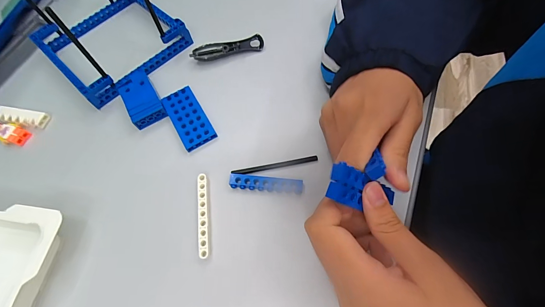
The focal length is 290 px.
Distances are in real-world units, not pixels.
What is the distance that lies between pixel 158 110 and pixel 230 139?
0.252ft

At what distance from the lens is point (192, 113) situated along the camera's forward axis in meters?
0.290

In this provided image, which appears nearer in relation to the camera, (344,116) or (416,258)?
(416,258)

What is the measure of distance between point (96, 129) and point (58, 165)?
4.8 cm

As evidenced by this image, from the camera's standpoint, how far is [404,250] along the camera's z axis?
162mm

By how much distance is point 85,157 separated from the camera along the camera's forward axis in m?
0.294

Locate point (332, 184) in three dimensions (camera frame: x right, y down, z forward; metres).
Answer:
(0.035, 0.018, 0.166)

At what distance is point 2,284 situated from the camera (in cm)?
24.0

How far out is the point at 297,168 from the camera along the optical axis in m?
0.262

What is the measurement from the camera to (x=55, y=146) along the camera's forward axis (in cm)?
30.0

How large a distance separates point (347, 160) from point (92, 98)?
0.852 feet

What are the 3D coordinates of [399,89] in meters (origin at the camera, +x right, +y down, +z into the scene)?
(0.088, -0.044, 0.199)

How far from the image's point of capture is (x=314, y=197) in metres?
0.250

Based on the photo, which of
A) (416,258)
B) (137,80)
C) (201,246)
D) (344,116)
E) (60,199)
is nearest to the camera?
(416,258)

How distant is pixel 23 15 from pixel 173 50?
22.3 centimetres

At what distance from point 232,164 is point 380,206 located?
0.141 m

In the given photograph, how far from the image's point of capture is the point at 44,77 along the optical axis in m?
0.348

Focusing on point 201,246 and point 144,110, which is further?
point 144,110

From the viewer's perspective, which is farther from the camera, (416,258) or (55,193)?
(55,193)

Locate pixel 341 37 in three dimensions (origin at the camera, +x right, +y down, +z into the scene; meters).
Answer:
(0.062, -0.104, 0.258)

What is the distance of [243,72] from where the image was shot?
317 millimetres

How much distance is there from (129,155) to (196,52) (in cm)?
12.9

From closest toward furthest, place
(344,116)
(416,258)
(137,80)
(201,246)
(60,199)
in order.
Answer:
1. (416,258)
2. (344,116)
3. (201,246)
4. (60,199)
5. (137,80)
